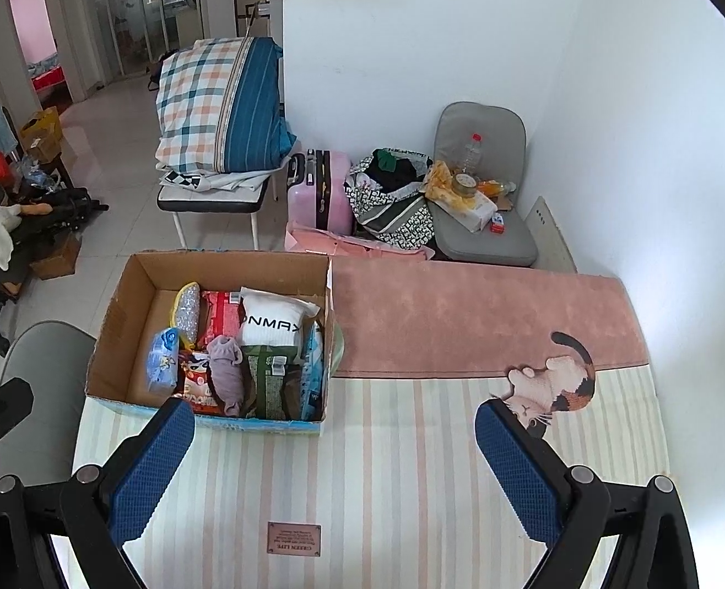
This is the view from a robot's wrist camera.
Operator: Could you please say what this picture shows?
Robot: It shows a table with a striped covering and a cardboard box full of packets, seen from above two dark gripper fingers, with chairs and belongings in the room behind.
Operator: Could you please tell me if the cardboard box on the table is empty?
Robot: No, it isn't.
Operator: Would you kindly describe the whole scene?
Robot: A cardboard box holding assorted packets and a bunched purple-grey cloth sits on a table whose striped covering has a brownish-pink band and a cat picture. Two gripper fingers with blue pads reach in from the bottom of the view. Behind the table are chairs piled with belongings, a pink suitcase and white walls.
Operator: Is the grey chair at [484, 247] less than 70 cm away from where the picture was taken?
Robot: nope
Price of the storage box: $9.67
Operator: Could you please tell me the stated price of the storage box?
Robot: $9.67
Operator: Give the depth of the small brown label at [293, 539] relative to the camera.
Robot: 37.9 cm
